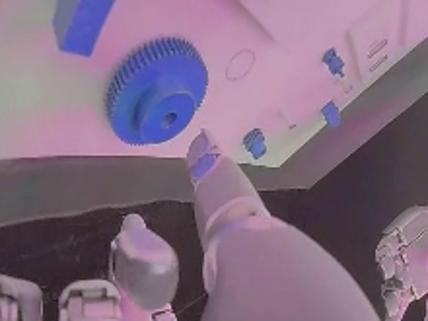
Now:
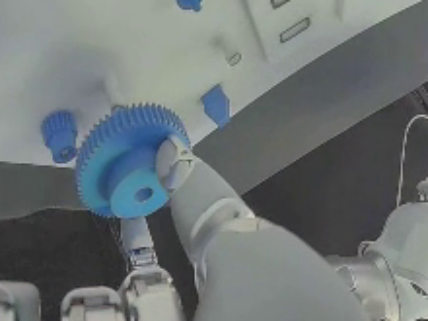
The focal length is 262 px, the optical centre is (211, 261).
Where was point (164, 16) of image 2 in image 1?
[316, 72]
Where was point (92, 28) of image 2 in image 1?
[285, 83]
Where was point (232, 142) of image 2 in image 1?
[329, 134]
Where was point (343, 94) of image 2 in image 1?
[406, 83]
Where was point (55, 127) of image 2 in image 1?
[254, 136]
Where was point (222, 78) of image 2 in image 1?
[334, 96]
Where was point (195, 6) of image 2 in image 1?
[339, 73]
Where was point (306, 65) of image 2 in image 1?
[381, 74]
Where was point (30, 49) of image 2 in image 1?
[257, 95]
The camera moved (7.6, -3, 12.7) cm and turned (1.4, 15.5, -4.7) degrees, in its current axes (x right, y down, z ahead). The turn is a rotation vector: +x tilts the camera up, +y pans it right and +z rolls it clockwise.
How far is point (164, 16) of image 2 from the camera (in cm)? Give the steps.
Same point in image 1: (316, 72)
Lens distortion: too large to triangulate
Depth ≈ 11.6 cm
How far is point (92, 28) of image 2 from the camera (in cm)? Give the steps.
Same point in image 1: (285, 83)
Lens distortion: too large to triangulate
Depth ≈ 10.0 cm
